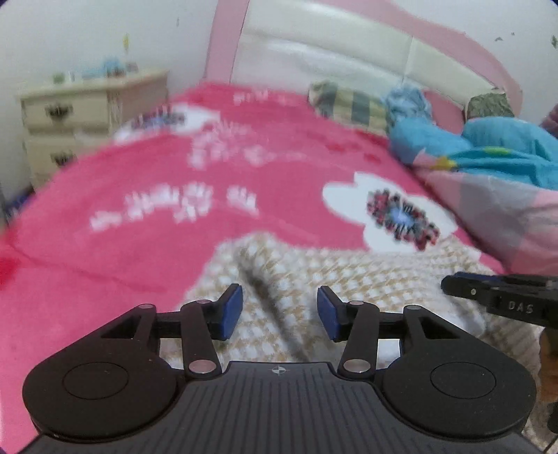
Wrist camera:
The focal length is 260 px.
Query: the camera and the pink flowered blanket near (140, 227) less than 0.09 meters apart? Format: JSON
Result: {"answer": false}
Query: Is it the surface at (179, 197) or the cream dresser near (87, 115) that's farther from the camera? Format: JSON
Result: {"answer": "cream dresser near (87, 115)"}
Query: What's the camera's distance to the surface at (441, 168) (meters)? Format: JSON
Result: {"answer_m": 0.41}
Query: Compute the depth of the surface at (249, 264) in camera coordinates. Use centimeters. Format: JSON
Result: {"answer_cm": 16}
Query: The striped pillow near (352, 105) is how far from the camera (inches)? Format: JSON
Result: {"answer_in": 27}
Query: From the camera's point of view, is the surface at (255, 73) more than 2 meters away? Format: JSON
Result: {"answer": false}
